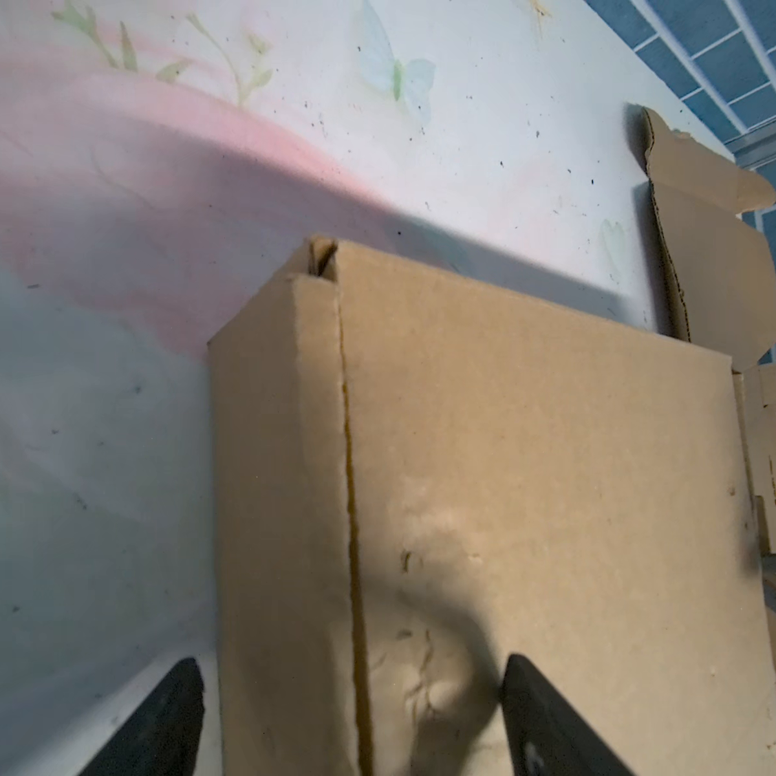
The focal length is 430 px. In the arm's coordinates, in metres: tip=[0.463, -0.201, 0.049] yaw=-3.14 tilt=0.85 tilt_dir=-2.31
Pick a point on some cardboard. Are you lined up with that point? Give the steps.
Cardboard: at (482, 483)
Going straight down, the gripper lands at: (343, 676)
Offset right in the image ≈ 0.025 m
Offset up in the image ≈ 0.038 m
Image right, in the arm's axes = (cos(yaw), sin(yaw)) = (cos(-3.14), sin(-3.14)) = (-1.000, -0.002)
Image up, in the arm's axes = (-sin(yaw), cos(yaw)) = (0.002, -1.000)
Move = offset right × image right + offset up × image up = 0.025 × (-1.000, -0.002) + 0.038 × (0.002, -1.000) = (-0.025, -0.038) m
Target = tip + move = (0.463, -0.201) + (-0.025, -0.038) = (0.438, -0.239) m
Length of the move = √((-0.025)² + (-0.038)²) = 0.045 m
Lined up (within 0.02 m)? 0.045 ≥ 0.02, so no
